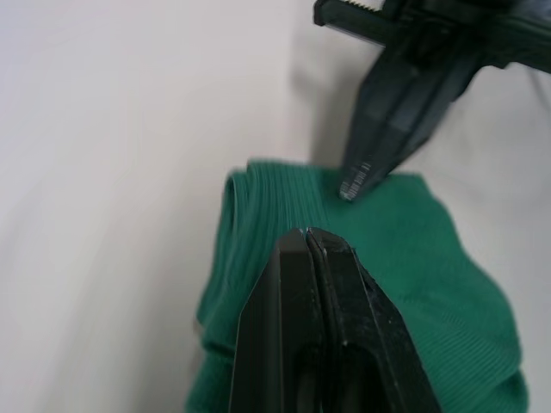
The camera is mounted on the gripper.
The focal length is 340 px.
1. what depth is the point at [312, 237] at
0.081 m
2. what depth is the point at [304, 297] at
0.064 m
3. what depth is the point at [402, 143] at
0.114 m
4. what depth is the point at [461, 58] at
0.119 m
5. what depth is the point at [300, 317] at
0.060 m
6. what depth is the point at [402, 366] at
0.056 m
